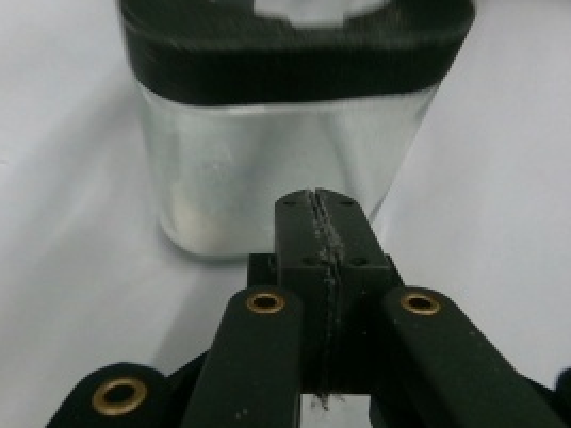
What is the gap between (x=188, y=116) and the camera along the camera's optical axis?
95 mm

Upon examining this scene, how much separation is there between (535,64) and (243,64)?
20.3 cm

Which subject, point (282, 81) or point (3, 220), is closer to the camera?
point (282, 81)

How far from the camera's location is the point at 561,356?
14.7 centimetres

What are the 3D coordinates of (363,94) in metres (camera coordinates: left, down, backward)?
(-0.016, -0.024, -0.093)

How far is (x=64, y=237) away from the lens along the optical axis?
15.0 cm

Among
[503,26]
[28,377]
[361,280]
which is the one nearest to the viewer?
[361,280]

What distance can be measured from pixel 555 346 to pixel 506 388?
11.2 centimetres

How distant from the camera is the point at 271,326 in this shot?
0.068 m

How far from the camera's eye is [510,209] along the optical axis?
0.177m

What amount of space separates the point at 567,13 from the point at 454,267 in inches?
7.60

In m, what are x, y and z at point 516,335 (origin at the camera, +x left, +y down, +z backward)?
(-0.073, 0.039, -0.150)

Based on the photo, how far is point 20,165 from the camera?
0.163 meters

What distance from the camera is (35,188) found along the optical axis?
0.158 m

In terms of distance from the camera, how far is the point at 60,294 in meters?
0.139

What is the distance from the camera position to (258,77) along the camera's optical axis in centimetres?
8.6

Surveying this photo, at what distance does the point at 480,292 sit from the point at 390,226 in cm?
3.6

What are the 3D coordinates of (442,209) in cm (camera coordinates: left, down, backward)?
(-5.8, -0.2, -17.4)

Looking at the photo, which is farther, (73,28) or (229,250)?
(73,28)

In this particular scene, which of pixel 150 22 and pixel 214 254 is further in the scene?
pixel 214 254

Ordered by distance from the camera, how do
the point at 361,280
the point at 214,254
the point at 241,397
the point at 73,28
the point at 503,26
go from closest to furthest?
1. the point at 241,397
2. the point at 361,280
3. the point at 214,254
4. the point at 73,28
5. the point at 503,26
